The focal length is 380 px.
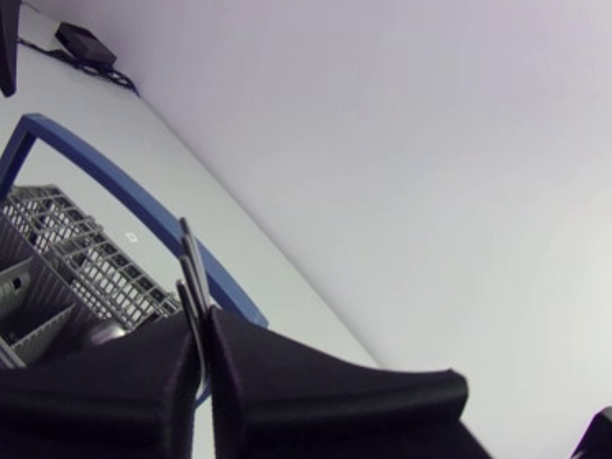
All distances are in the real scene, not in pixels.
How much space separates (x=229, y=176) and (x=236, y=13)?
0.43 metres

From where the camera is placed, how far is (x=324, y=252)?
0.81 m

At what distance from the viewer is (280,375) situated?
5.7cm

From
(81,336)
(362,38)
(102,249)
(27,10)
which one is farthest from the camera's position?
(27,10)

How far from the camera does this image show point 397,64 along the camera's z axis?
712 millimetres

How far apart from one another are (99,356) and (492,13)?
0.84 meters

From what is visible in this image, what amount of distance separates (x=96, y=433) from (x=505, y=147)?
77.2 cm

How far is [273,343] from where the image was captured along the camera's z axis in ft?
0.24

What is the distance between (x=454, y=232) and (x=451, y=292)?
11.8 cm

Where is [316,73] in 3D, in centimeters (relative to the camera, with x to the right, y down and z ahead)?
(3.7, -34.1, 77.9)

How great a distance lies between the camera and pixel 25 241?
220mm

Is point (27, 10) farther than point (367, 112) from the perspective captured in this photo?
Yes

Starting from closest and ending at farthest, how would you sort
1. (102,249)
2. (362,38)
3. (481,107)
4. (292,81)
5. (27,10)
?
1. (102,249)
2. (481,107)
3. (362,38)
4. (292,81)
5. (27,10)

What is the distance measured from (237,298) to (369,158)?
60.8 centimetres

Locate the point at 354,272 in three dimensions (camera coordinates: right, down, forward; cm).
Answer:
(10.5, 9.0, 79.3)

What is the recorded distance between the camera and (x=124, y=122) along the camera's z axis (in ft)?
2.51

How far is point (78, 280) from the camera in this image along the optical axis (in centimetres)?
24.4

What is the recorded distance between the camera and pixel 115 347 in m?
0.06

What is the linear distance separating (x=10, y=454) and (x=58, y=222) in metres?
0.29

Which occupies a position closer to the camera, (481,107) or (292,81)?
(481,107)

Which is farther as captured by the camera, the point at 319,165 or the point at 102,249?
the point at 319,165

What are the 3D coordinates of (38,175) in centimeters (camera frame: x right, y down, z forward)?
(-38.2, -8.0, 43.7)

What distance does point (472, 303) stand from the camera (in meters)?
0.71
